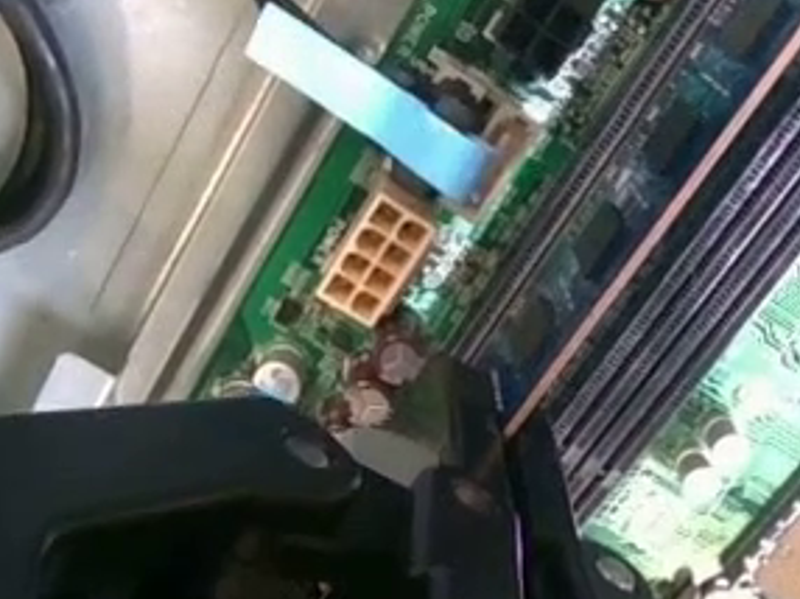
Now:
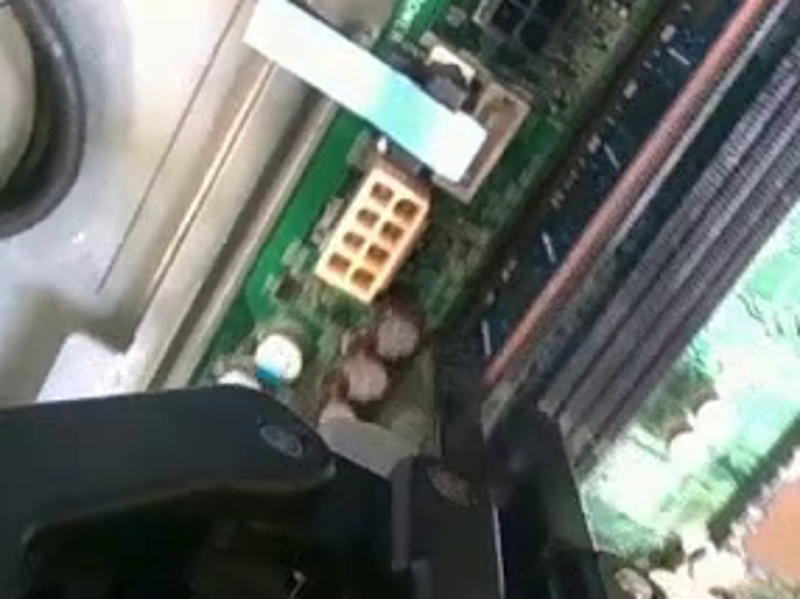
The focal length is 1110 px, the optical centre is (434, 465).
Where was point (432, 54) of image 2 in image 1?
[440, 71]
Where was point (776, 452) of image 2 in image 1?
[791, 484]
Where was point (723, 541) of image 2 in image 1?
[735, 575]
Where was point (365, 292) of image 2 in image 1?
[367, 316]
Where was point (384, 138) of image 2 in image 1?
[389, 158]
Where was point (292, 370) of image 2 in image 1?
[291, 395]
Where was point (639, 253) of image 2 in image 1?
[654, 279]
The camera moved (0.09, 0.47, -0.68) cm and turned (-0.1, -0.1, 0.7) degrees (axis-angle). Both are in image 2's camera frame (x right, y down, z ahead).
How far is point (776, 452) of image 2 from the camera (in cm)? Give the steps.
Same point in image 1: (791, 484)
Lens distortion: small
With the camera's turn undone = (791, 484) rotated by (0.1, 0.1, -0.7) degrees = (793, 478)
Parallax in y = 478 - 452 = 26 px
Pixels from centre = 478 - 465 = 13 px
Depth = (focal length × move down - pixels from centre × move ahead) / parallax = (1110 × 0.47 - 13 × (-0.68)) / 26 = (521.7 - (-8.84)) / 26 = 530.54 / 26 = 20.4 cm
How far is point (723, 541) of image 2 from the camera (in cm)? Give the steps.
Same point in image 1: (735, 575)
Lens distortion: small
With the camera's turn undone = (735, 575) rotated by (0.1, 0.1, -0.7) degrees = (738, 569)
Parallax in y = 569 - 541 = 28 px
Pixels from centre = 569 - 465 = 104 px
Depth = (focal length × move down - pixels from centre × move ahead) / parallax = (1110 × 0.47 - 104 × (-0.68)) / 28 = (521.7 - (-70.72)) / 28 = 592.42 / 28 = 21.2 cm
